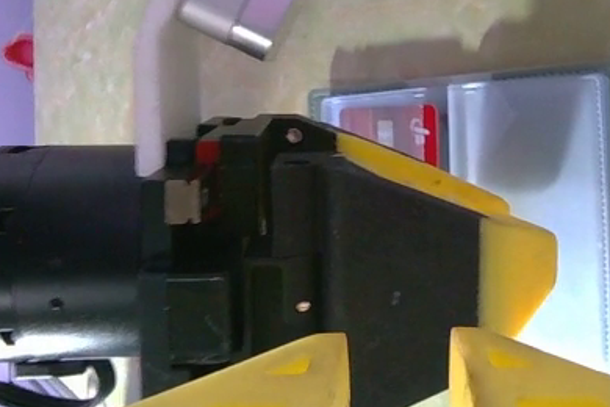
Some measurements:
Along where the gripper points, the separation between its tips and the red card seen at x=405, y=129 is 150 mm.
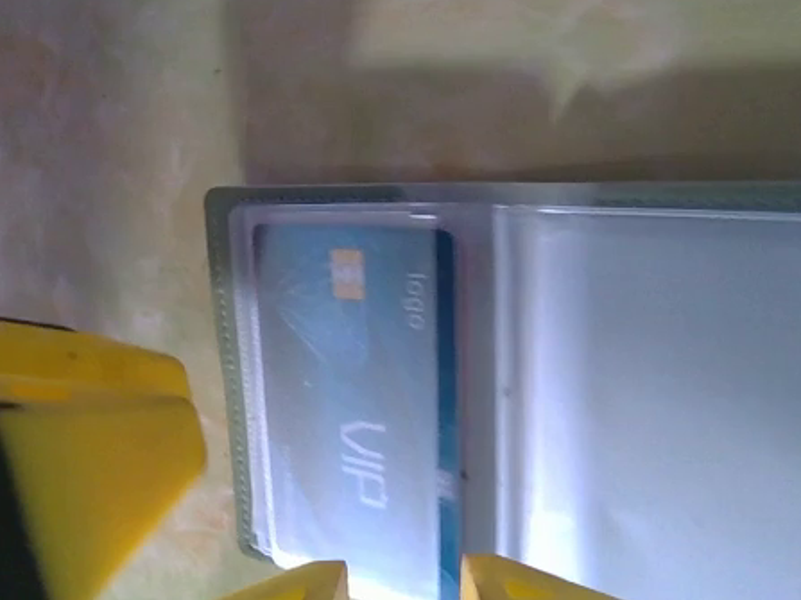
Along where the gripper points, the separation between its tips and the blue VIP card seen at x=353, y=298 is 70 mm.
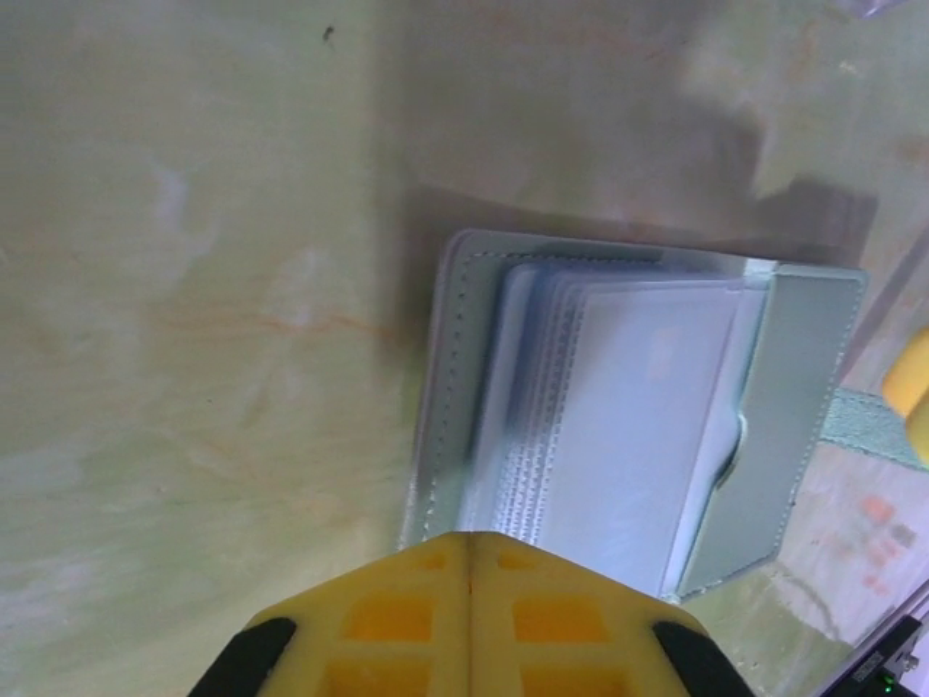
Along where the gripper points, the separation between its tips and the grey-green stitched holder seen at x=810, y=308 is 77 mm.
